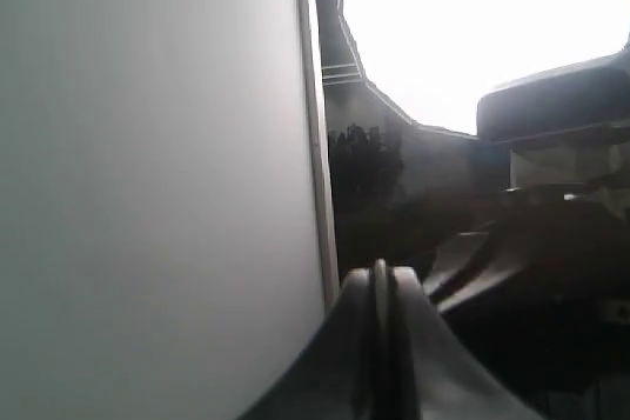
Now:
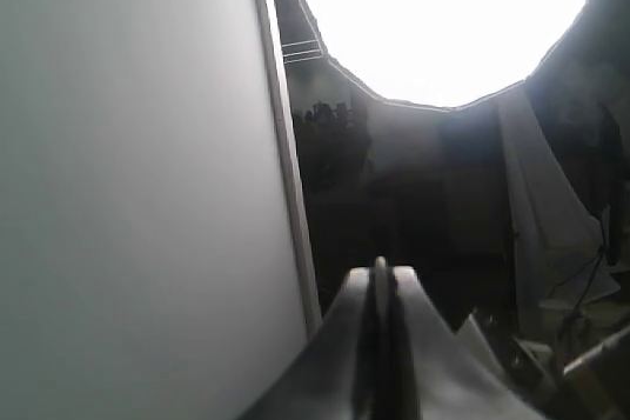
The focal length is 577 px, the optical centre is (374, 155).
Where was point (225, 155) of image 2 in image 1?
[259, 169]
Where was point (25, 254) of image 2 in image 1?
[65, 250]
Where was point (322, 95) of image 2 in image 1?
[357, 118]
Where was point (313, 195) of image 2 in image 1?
[341, 216]
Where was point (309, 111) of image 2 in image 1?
[343, 133]
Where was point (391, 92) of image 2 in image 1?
[426, 119]
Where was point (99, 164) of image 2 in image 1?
[141, 168]
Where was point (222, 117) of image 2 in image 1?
[260, 131]
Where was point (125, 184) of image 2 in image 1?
[163, 190]
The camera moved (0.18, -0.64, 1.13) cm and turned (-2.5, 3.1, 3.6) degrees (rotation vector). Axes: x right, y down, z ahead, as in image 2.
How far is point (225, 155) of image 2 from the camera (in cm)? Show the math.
Same point in image 1: (259, 169)
Lens distortion: small
With the camera's turn undone = (259, 169) rotated by (2.5, -3.1, -3.6) degrees = (227, 152)
Disparity in y = 152 − 155 = -3 px, too small to triangulate
Estimated depth ≈ 121.7 cm
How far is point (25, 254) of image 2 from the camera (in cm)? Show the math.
Same point in image 1: (65, 250)
Lens distortion: small
With the camera's turn undone = (65, 250) rotated by (2.5, -3.1, -3.6) degrees = (32, 247)
Disparity in x = 32 − 25 = 7 px, too small to triangulate
Estimated depth ≈ 71.6 cm
